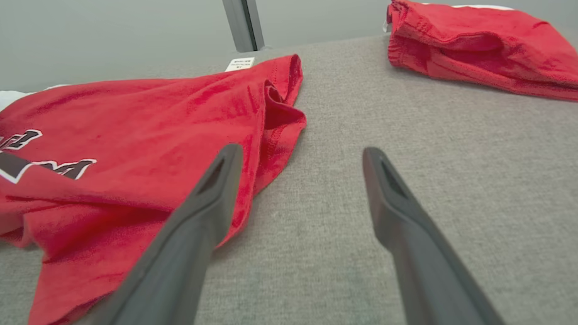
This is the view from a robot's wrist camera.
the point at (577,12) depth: 0.553 m
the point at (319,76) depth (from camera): 0.282 m
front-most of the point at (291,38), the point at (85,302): the point at (85,302)
